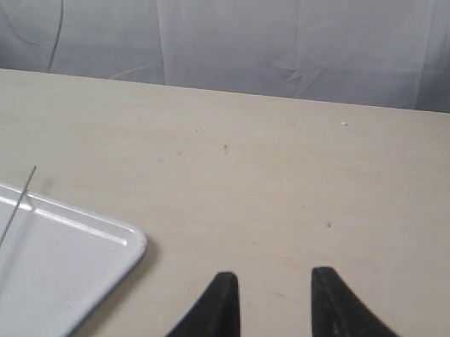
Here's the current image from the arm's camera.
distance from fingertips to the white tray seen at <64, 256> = 0.299 m
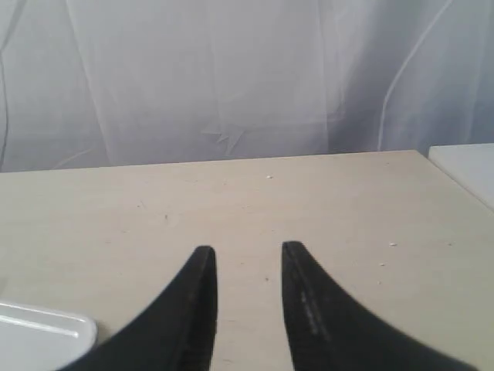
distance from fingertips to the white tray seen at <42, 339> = 0.327 m
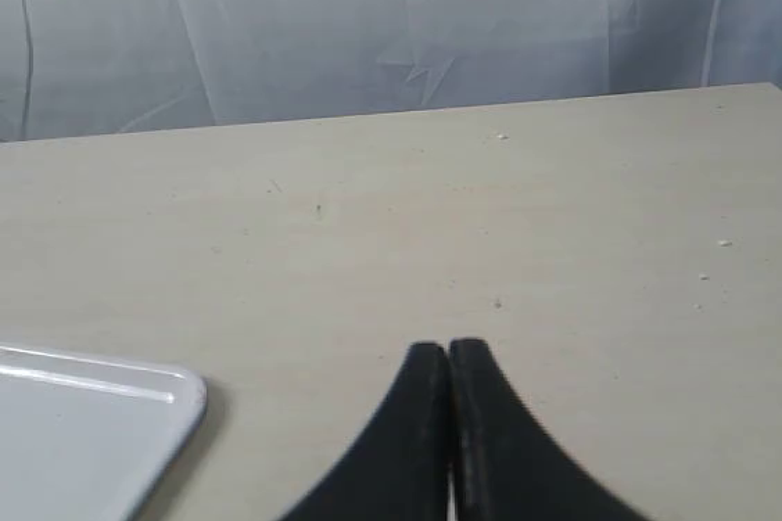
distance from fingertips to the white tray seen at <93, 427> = 0.315 m
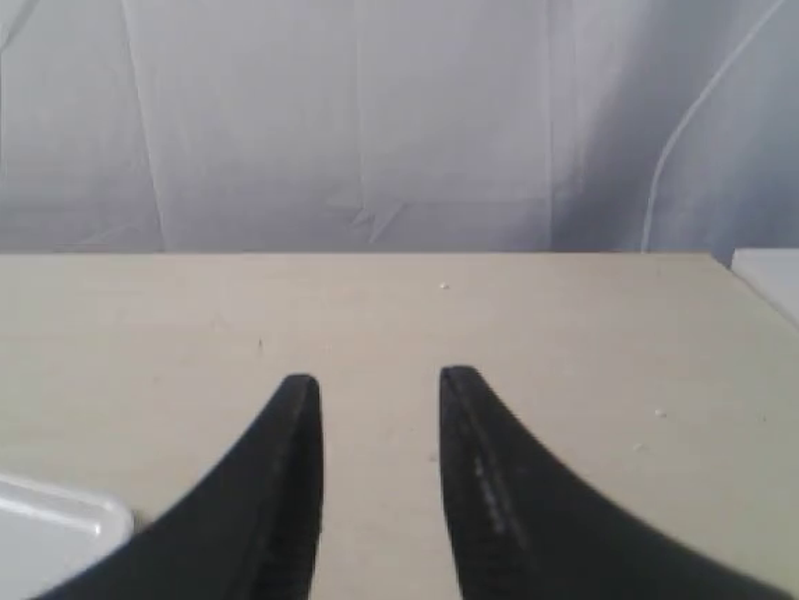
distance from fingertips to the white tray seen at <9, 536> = 0.342 m
